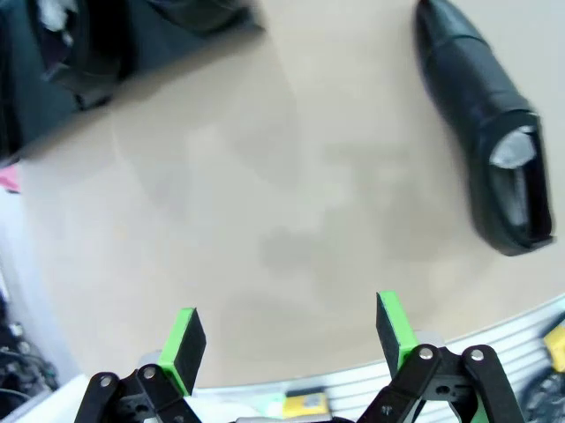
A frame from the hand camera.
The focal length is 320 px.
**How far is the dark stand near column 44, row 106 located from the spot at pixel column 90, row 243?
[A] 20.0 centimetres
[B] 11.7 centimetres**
A

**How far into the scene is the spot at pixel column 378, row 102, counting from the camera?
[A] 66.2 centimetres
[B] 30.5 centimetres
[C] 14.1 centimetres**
B

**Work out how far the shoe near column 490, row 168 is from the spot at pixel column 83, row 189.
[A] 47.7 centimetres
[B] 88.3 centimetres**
A

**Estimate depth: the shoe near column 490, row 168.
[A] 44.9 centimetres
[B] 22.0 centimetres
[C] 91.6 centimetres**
B

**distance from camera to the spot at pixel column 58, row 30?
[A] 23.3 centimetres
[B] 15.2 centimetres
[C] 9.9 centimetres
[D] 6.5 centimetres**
A

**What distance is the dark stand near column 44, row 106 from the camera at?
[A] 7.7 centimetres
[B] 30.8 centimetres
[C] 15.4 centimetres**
B

